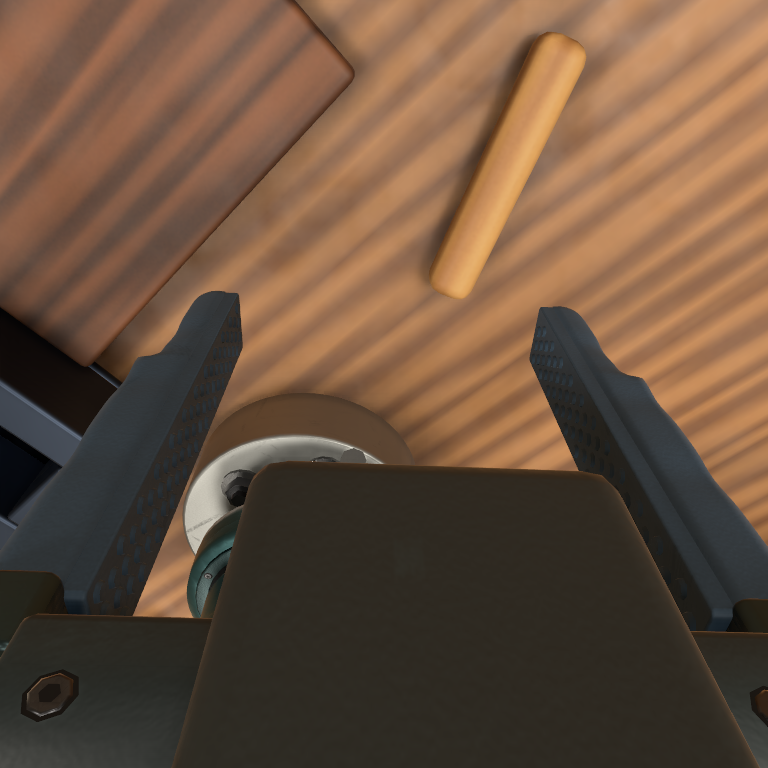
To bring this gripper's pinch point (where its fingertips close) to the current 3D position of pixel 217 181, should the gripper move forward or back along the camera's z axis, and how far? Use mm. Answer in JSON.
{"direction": "forward", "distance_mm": 124}

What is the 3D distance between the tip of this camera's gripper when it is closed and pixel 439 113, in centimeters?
17.3

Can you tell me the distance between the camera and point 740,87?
0.950ft

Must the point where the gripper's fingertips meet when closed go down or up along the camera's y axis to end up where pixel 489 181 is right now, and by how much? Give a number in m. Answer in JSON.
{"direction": "up", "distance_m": 0.081}

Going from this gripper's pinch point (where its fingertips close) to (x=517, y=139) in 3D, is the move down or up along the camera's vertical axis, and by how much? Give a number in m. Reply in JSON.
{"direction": "up", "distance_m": 0.097}

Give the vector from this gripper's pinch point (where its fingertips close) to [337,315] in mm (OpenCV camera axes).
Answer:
(-28, -24, 181)

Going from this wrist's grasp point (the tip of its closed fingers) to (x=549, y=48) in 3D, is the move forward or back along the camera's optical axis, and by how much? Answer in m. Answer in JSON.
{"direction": "forward", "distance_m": 0.092}

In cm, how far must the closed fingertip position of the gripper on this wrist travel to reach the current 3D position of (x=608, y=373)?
6.1

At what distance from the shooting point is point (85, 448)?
0.332 feet

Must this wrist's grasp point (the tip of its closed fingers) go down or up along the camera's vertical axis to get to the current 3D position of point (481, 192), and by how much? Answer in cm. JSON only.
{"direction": "up", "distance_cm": 7.7}

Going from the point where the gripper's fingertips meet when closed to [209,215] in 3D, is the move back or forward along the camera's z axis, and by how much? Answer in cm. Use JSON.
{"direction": "forward", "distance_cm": 13.3}

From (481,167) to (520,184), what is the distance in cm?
2.0

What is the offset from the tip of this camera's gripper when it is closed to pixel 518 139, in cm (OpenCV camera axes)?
(6.1, -9.7, 11.0)

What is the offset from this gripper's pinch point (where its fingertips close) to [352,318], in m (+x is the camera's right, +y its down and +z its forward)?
(-0.020, -0.022, 0.182)

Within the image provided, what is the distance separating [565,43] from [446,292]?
0.123m

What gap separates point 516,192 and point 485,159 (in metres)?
0.022

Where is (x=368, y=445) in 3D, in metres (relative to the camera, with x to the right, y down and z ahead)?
(-0.009, 0.036, 0.349)

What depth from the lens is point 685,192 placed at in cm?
31.5

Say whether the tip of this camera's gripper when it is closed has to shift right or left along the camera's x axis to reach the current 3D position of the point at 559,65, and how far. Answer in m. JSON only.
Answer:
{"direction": "right", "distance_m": 0.075}

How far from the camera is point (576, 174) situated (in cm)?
31.0
